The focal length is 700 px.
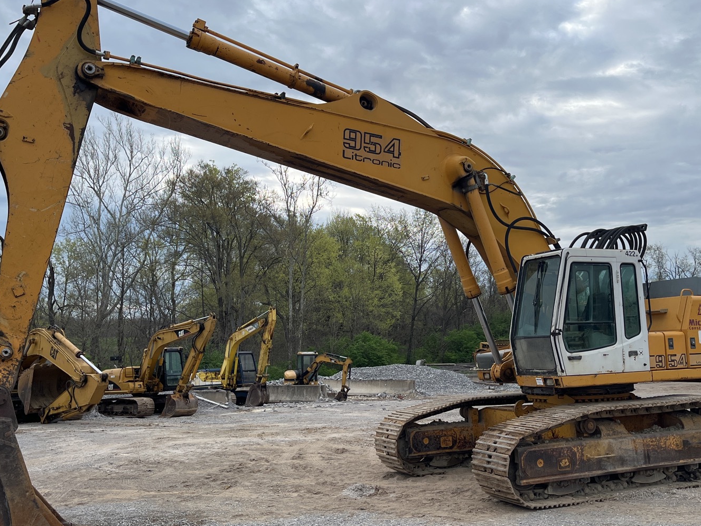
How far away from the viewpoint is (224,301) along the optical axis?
135 ft

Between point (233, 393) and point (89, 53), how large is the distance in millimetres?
19144

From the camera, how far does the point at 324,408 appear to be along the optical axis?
21.8 m

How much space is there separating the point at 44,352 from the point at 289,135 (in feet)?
41.9

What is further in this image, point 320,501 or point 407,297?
point 407,297

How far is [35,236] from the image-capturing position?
5.73 meters

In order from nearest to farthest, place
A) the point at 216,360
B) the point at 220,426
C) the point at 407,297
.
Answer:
the point at 220,426
the point at 216,360
the point at 407,297

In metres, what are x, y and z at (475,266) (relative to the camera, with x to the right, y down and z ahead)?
(5.00, 0.12, 27.90)

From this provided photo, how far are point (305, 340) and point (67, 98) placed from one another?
134 ft

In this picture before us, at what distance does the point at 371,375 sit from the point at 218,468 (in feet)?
72.4

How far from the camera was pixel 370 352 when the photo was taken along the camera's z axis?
37.3m

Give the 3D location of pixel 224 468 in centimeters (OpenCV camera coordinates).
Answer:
(-177, 289, 1001)

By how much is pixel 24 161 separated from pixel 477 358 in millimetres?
5820

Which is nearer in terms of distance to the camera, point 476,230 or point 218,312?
point 476,230

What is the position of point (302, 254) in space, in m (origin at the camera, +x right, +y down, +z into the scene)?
(-2.78, -0.54, 41.45)

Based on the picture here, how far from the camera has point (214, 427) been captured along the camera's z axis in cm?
1638

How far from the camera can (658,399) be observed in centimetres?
834

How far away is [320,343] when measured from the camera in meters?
48.0

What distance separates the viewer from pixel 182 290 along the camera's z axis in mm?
42074

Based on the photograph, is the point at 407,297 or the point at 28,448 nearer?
the point at 28,448

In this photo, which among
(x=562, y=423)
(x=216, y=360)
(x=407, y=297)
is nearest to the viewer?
(x=562, y=423)

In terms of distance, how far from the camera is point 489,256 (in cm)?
802

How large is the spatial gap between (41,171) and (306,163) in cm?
248
